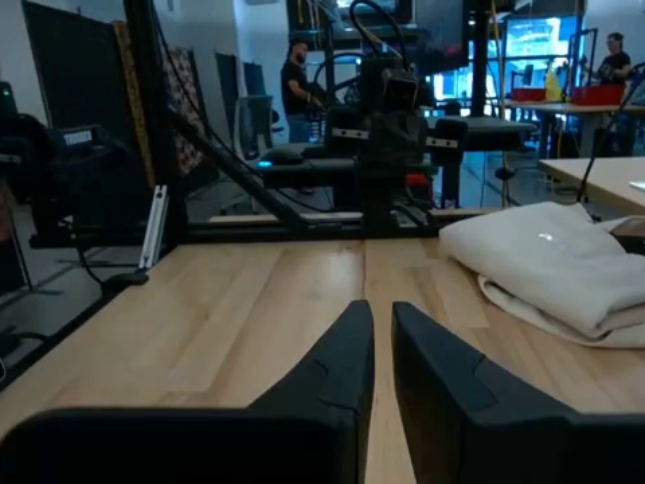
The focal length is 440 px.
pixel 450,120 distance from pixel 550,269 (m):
0.238
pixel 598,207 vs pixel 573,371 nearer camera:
pixel 573,371
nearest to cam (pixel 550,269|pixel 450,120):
pixel 550,269
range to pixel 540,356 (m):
0.389
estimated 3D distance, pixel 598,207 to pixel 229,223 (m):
0.777
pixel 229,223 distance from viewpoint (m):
0.793
